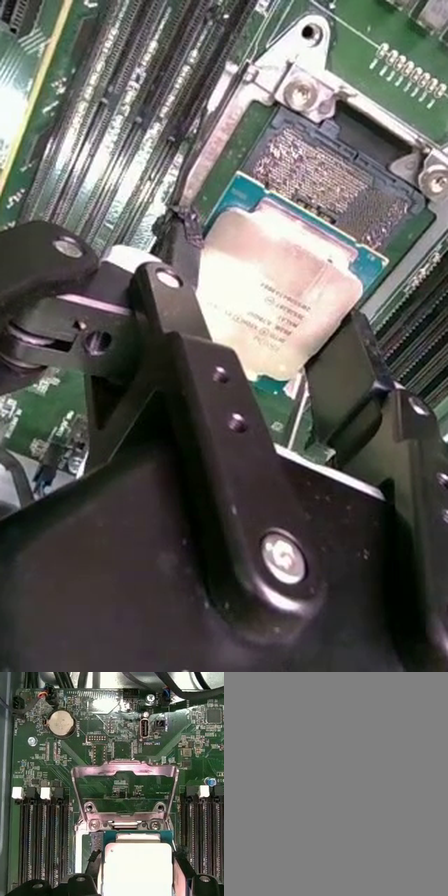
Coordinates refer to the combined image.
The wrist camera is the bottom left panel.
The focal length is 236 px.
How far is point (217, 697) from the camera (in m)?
0.193
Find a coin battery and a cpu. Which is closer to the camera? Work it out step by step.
Coin battery: at (61, 723), depth ≈ 18.4 cm
Cpu: at (137, 869), depth ≈ 14.6 cm
Depths: 14.6 < 18.4
Closer to the camera: cpu
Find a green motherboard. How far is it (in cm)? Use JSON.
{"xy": [220, 735], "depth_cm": 19.1}
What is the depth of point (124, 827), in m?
0.177
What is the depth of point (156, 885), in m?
0.145
